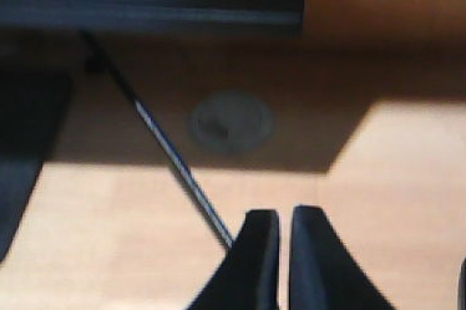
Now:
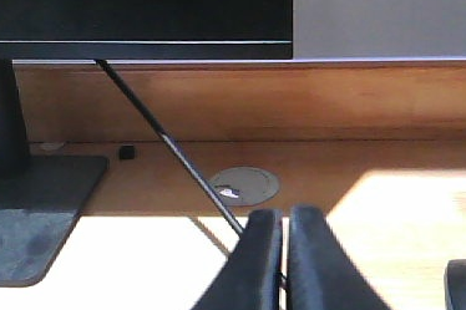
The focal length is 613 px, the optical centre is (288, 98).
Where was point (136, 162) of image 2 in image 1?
[105, 78]
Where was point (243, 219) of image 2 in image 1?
[232, 175]
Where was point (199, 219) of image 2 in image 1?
[183, 171]
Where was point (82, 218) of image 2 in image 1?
[45, 167]
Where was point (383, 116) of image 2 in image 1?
[397, 28]
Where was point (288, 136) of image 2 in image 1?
[284, 45]
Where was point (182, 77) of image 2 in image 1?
out of view
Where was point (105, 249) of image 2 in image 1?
[73, 219]
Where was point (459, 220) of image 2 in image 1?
out of view
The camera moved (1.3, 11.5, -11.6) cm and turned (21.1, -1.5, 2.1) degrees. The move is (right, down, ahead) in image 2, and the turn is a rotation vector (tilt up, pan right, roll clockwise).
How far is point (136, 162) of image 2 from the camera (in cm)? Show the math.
Match in image 1: (105, 78)
Lens distortion: small
Without the rotation = (105, 78) rotated by (-21.1, 1.5, -2.1) degrees = (116, 318)
Shift in y = 318 - 162 = 156 px
Pixels from centre = 318 - 98 = 220 px
Depth = (focal length · move down - pixels from centre · move ahead) / shift = (613 · 11.5 - 220 · (-11.6)) / 156 = (7049.5 - (-2552)) / 156 = 9601.5 / 156 = 61.5 cm
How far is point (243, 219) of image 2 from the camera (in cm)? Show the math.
Match in image 1: (232, 175)
Lens distortion: small
Without the rotation = (232, 175) rotated by (-21.1, 1.5, -2.1) degrees = (250, 429)
Shift in y = 429 - 219 = 210 px
Pixels from centre = 429 - 98 = 331 px
Depth = (focal length · move down - pixels from centre · move ahead) / shift = (613 · 11.5 - 331 · (-11.6)) / 210 = (7049.5 - (-3839.6)) / 210 = 10889.1 / 210 = 51.9 cm
